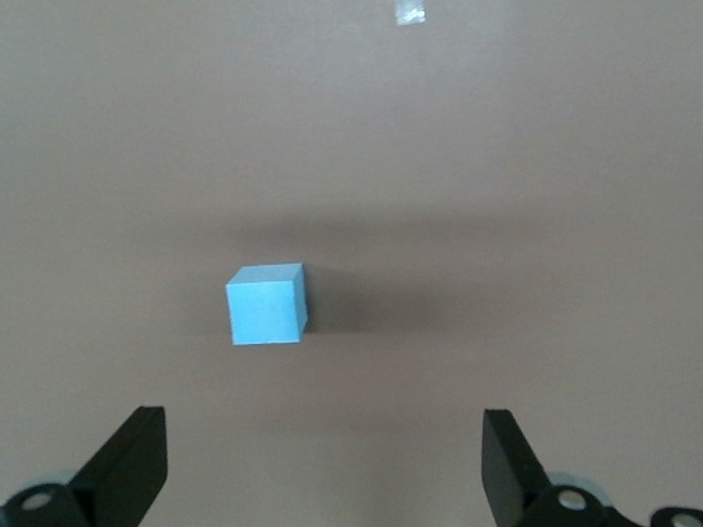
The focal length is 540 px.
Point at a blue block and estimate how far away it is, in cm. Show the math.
Position in the image: (268, 304)
Endpoints: (264, 265), (270, 343)
Apparent size = sqrt((270 - 264)**2 + (343 - 265)**2) = 78 px
Physical size ~ 7.7 cm
Distance = focal length * physical size / apparent size = 540 * 7.7 / 78 = 53.3 cm
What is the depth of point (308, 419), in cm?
57.6
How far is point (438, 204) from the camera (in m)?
0.524
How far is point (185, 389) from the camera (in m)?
0.574
